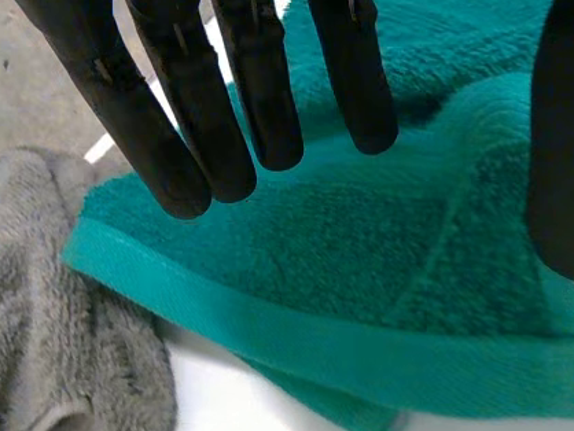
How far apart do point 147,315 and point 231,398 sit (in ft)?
0.23

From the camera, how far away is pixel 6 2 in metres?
0.50

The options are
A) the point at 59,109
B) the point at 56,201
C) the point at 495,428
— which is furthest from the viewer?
the point at 59,109

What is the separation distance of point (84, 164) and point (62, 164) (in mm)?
12

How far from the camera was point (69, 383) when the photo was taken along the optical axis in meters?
0.20

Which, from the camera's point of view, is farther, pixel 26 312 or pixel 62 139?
pixel 62 139

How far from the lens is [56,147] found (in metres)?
0.55

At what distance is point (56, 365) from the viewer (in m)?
0.20

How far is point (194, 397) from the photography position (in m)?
0.20

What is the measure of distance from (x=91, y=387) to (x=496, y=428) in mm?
140

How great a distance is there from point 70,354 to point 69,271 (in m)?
0.04

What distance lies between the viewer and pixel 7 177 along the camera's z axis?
0.29 meters

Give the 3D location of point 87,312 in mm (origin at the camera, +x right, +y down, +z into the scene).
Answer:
(-78, 39, 218)

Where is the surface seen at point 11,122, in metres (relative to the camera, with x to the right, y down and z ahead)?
(-0.251, -0.084, 0.522)

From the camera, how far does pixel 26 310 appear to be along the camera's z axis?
0.23 m

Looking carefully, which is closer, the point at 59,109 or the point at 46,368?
the point at 46,368

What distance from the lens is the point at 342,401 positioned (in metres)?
0.15
